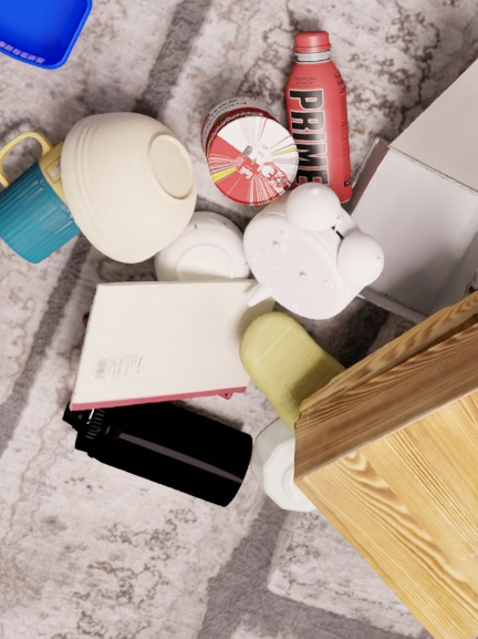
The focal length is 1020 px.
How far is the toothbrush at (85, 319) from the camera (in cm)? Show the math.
Edges: (83, 314), (244, 391)
Real span across the view ≈ 19.7 cm
Span in the image = √((244 − 83)² + (391 − 314)²) = 178 px
Distance = focal length × real span / span in the image = 1020 × 19.7 / 178 = 112.9 cm
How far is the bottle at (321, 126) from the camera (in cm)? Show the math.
Edges: (327, 33), (340, 201)
Real span across the view ≈ 17.3 cm
Span in the image = √((340 − 327)² + (201 − 33)²) = 169 px
Distance = focal length × real span / span in the image = 1020 × 17.3 / 169 = 104.4 cm
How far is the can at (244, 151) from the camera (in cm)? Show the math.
Edges: (249, 97), (249, 206)
Real span across the view ≈ 10.8 cm
Span in the image = 206 − 97 = 109 px
Distance = focal length × real span / span in the image = 1020 × 10.8 / 109 = 101.1 cm
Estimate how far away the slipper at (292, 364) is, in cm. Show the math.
Edges: (247, 327), (315, 393)
Real span across the view ≈ 10.3 cm
Span in the image = √((315 − 247)² + (393 − 327)²) = 95 px
Distance = focal length × real span / span in the image = 1020 × 10.3 / 95 = 110.6 cm
